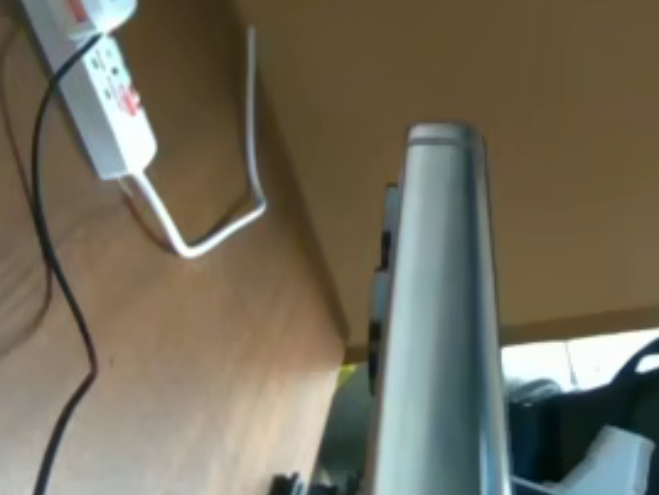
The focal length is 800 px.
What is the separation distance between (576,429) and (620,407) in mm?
21

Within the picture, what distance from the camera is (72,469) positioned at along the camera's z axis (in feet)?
1.660

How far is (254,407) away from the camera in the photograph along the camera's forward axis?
76.4 cm

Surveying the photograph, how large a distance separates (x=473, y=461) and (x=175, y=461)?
570mm

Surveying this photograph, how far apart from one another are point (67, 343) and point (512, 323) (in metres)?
0.642

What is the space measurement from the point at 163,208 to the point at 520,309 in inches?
21.11

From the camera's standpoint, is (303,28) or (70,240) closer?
(70,240)

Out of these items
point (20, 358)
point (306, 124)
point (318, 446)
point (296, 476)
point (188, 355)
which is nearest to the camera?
point (20, 358)

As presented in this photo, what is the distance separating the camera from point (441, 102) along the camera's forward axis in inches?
36.02

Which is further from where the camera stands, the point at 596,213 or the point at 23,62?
the point at 596,213

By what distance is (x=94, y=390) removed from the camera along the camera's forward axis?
542 mm

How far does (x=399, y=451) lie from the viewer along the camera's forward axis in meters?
0.079

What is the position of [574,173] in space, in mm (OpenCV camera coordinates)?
(289, -87, 914)

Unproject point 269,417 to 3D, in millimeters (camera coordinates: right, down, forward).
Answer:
(-55, 163, 788)

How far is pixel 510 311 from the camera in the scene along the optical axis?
1019 millimetres

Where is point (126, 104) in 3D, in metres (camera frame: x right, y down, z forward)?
(-0.145, -0.104, 0.605)

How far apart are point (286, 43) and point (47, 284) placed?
500 millimetres

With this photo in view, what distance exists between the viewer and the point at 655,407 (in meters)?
0.277

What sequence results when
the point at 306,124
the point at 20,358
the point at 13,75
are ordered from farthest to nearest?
1. the point at 306,124
2. the point at 13,75
3. the point at 20,358

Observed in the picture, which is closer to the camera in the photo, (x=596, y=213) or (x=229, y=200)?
(x=229, y=200)

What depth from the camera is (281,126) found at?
3.212ft

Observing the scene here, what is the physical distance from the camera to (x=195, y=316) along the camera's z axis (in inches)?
27.18

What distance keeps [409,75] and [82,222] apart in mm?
466
